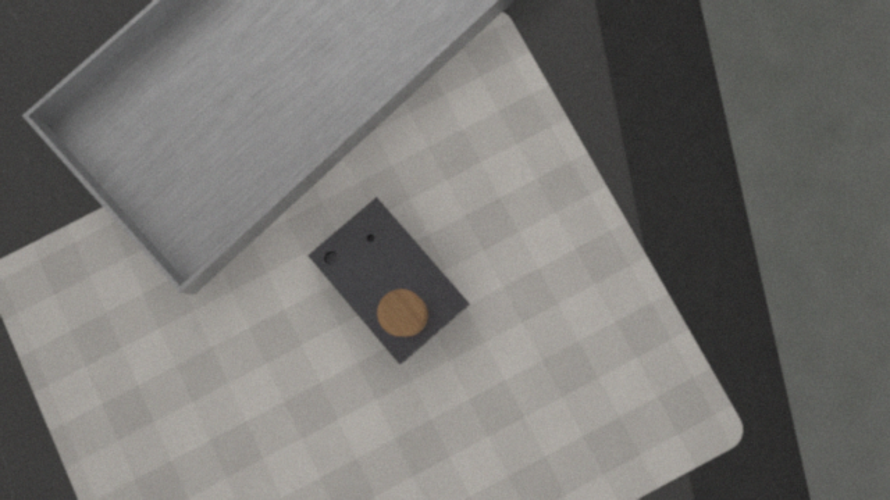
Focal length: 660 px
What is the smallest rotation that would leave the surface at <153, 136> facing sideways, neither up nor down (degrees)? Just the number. 90
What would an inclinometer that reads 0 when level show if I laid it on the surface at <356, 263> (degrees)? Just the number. 0
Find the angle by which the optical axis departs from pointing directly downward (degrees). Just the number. 8
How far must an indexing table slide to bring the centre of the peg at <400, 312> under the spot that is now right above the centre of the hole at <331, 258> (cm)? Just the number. 6
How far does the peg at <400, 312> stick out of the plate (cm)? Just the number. 3
